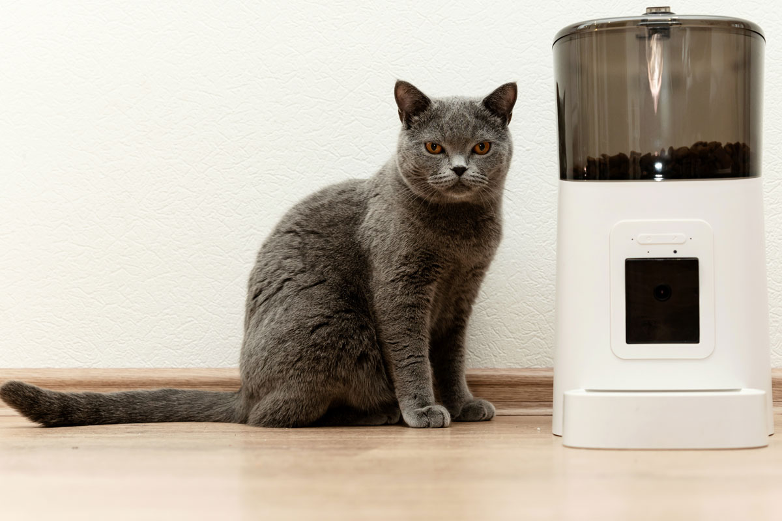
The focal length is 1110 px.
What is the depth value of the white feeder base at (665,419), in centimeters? 95.8 cm.
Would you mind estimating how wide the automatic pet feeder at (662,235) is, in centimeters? 18.2 cm.
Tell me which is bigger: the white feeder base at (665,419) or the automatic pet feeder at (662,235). The automatic pet feeder.
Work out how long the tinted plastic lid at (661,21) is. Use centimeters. 18.0 cm.
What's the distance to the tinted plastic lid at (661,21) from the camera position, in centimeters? 98.8 cm.
